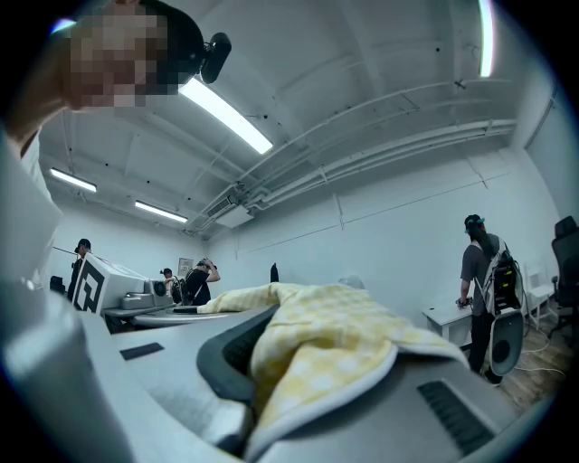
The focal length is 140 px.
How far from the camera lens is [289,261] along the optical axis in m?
2.301

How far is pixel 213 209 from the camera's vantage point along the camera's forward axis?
101.60 inches

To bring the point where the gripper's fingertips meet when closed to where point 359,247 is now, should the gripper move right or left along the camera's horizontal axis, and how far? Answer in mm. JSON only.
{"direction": "right", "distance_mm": 961}

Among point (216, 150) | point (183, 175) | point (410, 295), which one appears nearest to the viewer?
point (410, 295)

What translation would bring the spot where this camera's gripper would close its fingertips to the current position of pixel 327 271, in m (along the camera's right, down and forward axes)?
(0.561, 0.476, 1.775)

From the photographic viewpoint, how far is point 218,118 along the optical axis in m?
0.977

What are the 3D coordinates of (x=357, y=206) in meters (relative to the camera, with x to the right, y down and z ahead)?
(1.021, -0.427, 1.882)

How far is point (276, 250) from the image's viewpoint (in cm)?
253.3

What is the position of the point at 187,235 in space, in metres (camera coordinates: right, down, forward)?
(-3.172, 0.013, 3.662)

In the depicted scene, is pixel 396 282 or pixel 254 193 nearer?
pixel 396 282

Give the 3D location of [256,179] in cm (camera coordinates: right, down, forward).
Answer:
(-65.2, -110.1, 253.2)

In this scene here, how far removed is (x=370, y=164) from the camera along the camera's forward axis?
5.046ft

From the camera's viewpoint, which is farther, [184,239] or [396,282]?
[184,239]

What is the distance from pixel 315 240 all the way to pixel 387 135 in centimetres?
219.1

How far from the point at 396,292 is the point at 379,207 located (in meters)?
1.146

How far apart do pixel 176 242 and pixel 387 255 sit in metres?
4.932

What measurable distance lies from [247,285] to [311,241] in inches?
64.91

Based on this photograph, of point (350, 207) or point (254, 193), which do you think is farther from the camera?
point (254, 193)

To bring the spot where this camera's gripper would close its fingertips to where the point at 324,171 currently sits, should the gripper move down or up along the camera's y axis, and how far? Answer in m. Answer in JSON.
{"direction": "up", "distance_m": 0.911}

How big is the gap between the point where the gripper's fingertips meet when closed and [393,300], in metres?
1.890

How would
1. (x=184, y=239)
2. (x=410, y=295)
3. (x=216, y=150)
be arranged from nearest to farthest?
1. (x=410, y=295)
2. (x=216, y=150)
3. (x=184, y=239)

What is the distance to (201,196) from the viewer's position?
2823 mm

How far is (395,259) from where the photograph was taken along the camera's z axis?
141.9 cm

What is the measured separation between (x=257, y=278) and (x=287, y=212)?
1.423 m

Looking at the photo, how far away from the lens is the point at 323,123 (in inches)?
48.88

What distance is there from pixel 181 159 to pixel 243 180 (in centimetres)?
126.3

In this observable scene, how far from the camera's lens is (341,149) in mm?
2146
